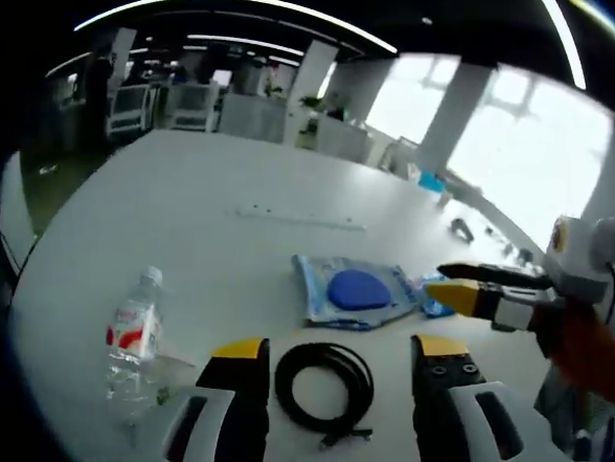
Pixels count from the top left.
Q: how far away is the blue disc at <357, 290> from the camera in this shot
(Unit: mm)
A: 328 millimeters
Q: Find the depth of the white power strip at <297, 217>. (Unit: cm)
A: 47.6 centimeters
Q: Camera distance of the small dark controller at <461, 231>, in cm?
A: 79.9 centimeters
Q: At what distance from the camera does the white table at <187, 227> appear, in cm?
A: 34.5 centimeters
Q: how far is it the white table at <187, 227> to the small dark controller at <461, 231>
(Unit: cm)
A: 98.5 centimeters
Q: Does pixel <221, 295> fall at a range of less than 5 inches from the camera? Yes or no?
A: no
